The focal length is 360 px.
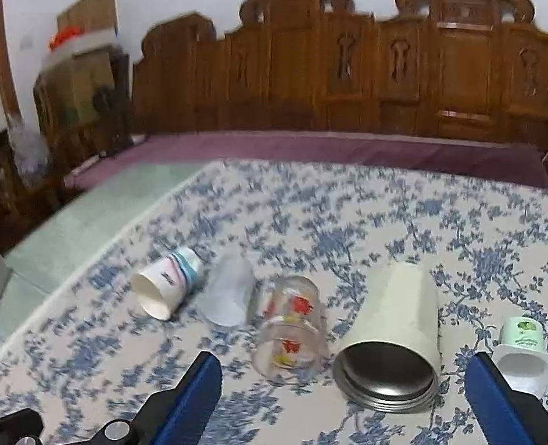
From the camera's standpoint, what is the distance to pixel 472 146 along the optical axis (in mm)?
1066

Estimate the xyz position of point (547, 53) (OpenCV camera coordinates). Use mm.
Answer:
(926, -659, 900)

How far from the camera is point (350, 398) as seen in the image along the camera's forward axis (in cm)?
29.7

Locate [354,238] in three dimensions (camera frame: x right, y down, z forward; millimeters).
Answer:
(120, 23, 522)

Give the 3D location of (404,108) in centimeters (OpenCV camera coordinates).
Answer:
(47.6, -44.5, 125.5)

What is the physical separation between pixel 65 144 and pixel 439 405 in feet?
6.64

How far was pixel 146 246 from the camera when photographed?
61.7cm

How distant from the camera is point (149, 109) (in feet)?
6.39

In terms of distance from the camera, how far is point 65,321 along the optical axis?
47.1 centimetres

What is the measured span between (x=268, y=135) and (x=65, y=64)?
1.34 metres

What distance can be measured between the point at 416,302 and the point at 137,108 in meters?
2.11

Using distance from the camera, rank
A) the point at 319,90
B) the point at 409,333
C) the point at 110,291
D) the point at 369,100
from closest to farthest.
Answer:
the point at 409,333 < the point at 110,291 < the point at 369,100 < the point at 319,90

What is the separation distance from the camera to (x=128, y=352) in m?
0.40

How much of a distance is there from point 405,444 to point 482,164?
96.5 centimetres

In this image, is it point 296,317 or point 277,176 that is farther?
point 277,176

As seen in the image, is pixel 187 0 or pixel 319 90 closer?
pixel 319 90

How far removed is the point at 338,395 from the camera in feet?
0.99

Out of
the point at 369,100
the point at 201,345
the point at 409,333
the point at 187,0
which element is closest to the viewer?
the point at 409,333

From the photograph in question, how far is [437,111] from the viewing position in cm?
119.0

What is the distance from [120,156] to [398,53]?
1.36 m

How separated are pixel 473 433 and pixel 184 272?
380 mm

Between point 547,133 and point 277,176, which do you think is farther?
point 547,133

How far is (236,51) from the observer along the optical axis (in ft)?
5.11
